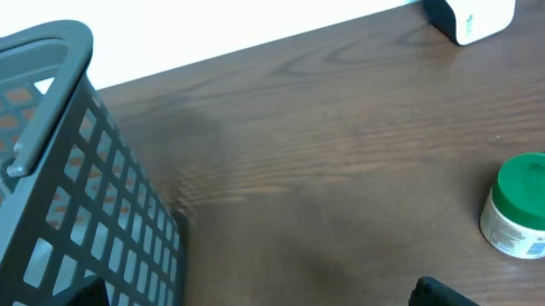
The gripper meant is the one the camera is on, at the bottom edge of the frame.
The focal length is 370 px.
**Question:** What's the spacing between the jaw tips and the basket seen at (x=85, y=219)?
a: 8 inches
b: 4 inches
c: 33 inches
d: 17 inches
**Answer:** a

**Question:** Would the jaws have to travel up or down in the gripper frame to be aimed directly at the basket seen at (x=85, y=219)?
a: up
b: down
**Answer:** b

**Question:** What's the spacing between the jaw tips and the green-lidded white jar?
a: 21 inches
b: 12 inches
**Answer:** b

